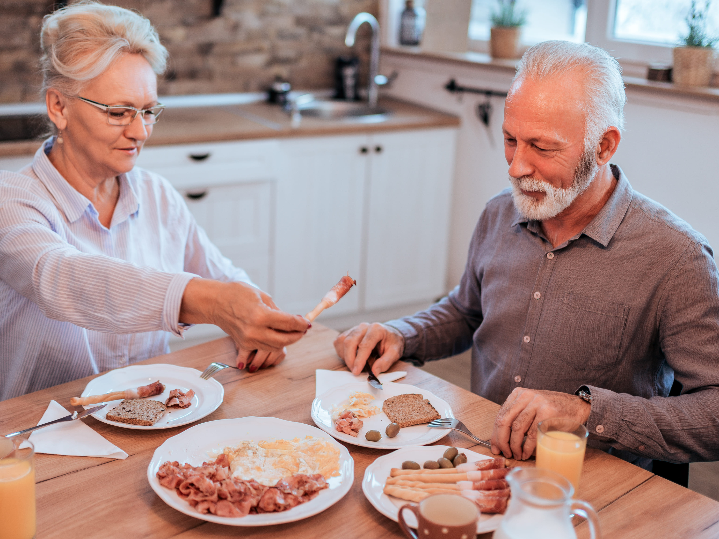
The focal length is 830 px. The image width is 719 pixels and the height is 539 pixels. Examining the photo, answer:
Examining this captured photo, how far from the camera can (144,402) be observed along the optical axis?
145 centimetres

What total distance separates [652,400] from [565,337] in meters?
0.26

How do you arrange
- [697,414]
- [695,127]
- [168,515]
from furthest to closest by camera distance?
[695,127] → [697,414] → [168,515]

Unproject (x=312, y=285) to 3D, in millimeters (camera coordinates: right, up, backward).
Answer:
(-209, -69, -3720)

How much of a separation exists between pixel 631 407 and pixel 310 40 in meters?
3.18

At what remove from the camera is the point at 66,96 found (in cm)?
178

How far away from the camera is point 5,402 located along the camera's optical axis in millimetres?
1462

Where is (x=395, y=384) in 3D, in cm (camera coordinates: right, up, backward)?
(7, -22, -160)

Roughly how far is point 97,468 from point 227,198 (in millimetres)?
2168

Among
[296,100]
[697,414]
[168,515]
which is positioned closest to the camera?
[168,515]

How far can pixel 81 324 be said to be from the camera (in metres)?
1.50

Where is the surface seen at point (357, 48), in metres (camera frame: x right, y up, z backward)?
(-0.01, 1.18, -4.39)

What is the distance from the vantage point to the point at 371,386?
1.59m

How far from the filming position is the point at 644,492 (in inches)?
50.6

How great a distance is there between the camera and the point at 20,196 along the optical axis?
1676 mm

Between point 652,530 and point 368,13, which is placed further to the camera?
point 368,13

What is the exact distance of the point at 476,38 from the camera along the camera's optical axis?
13.4ft

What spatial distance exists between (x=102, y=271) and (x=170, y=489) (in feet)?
1.45

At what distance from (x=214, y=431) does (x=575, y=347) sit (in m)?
0.75

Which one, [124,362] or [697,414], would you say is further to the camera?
[124,362]

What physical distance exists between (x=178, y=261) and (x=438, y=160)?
2152 mm

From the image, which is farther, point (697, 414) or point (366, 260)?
point (366, 260)

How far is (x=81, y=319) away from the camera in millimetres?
1492
